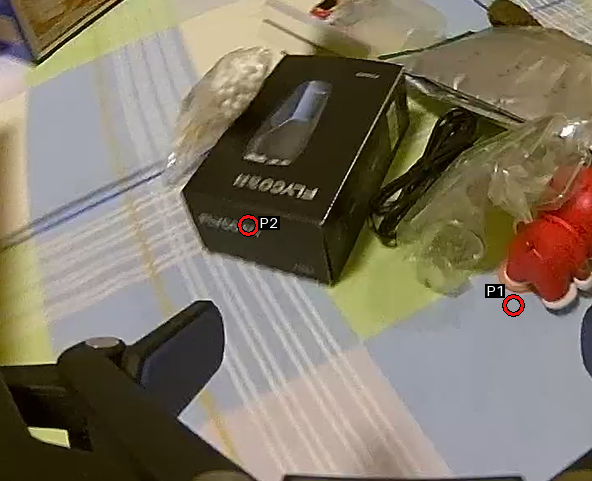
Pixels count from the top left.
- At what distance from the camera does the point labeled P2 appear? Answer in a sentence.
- The point labeled P2 appears at a camera distance of 30.6 cm.
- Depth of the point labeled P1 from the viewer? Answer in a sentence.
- The point labeled P1 is at a depth of 28.1 cm.
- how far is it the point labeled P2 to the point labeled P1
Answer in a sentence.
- The point labeled P2 and the point labeled P1 sit about 13.4 cm from each other.
